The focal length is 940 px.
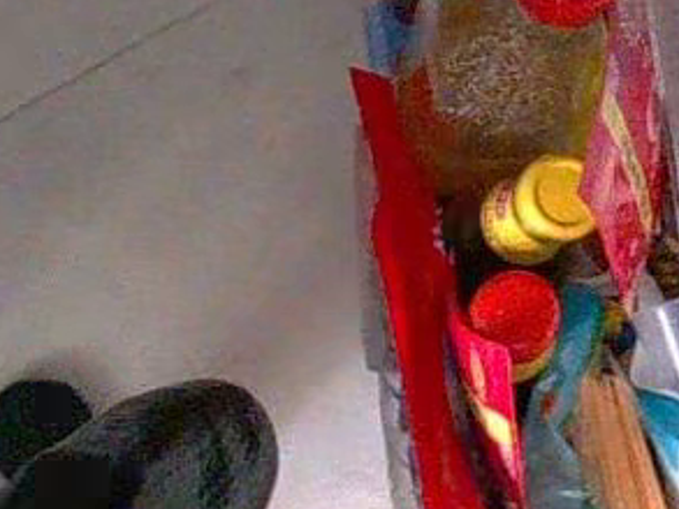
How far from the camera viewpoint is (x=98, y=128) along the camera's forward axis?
2.116ft

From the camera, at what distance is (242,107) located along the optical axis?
0.657m

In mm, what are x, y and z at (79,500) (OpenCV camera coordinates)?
(-19, 19, 73)

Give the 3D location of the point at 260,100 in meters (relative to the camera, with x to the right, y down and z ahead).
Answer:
(-0.051, -0.102, 0.659)

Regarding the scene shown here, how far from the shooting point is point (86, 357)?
2.080 feet

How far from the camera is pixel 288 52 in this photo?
66.3 cm

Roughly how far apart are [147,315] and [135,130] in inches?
4.77

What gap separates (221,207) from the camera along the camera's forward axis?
651 mm

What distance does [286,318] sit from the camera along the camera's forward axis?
0.651 meters

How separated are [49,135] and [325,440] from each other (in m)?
0.266

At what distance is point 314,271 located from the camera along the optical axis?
655 millimetres

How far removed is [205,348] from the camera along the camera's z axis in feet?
2.111

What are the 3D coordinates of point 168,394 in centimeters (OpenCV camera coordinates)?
(-1.7, 1.4, 9.5)

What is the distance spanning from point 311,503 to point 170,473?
0.581 meters

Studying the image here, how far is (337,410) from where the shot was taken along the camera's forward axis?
2.125ft

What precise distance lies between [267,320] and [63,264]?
0.436ft
